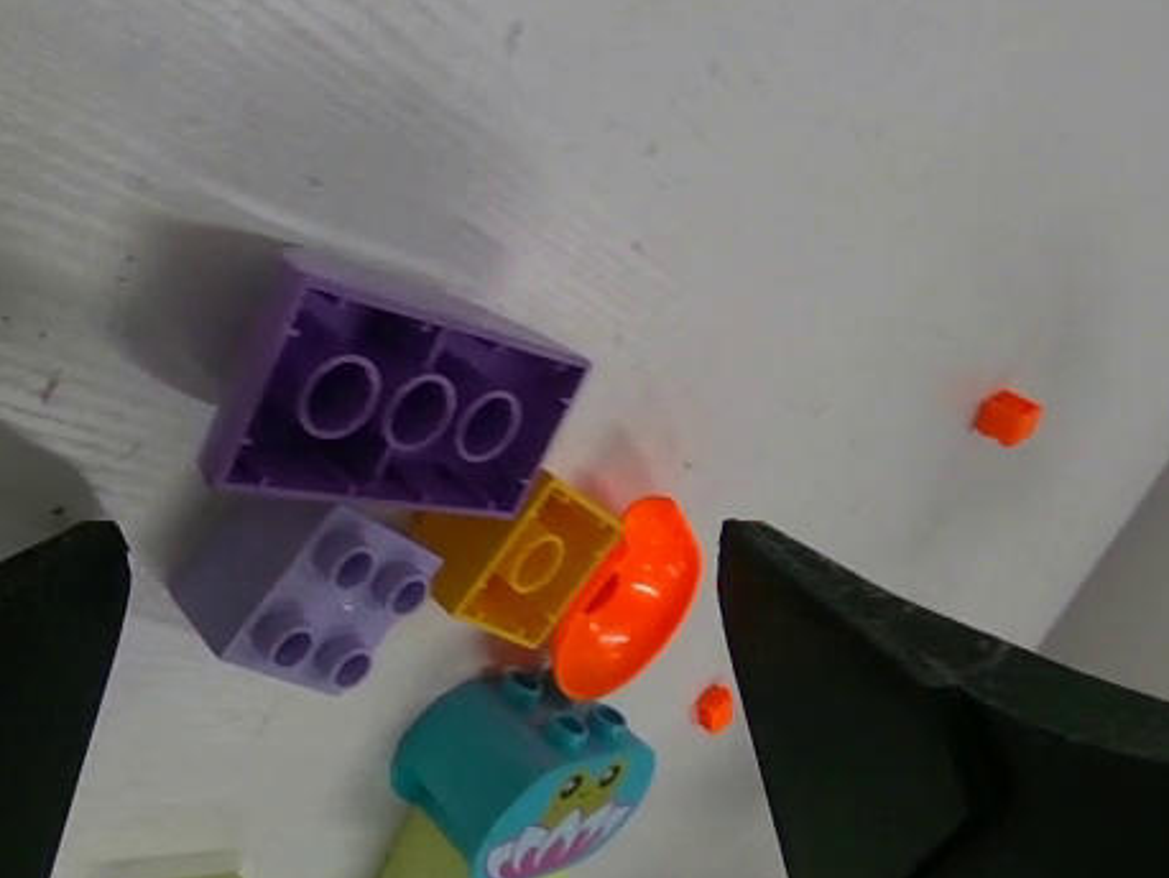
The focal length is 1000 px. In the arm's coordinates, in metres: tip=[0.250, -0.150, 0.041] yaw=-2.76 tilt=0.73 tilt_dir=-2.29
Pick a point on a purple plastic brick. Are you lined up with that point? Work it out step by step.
Purple plastic brick: pixel (381, 391)
Going straight down, the gripper lands at: (383, 515)
Error right in the picture ≈ 0.002 m
Error up in the picture ≈ 0.020 m
Picture right, in the arm's axes = (cos(yaw), sin(yaw)) = (cos(-2.76), sin(-2.76)) = (-0.928, -0.372)
Picture up, in the arm's axes = (-sin(yaw), cos(yaw)) = (0.372, -0.928)
Move = error right × picture right + error up × picture up = 0.002 × (-0.928, -0.372) + 0.020 × (0.372, -0.928) = (0.006, -0.019) m
Goal = tip + move = (0.250, -0.150) + (0.006, -0.019) = (0.256, -0.169) m
Distance to move = √(0.006² + (-0.019)²) = 0.01992 m
Lined up (within 0.02 m)? 0.01992 < 0.02, so yes
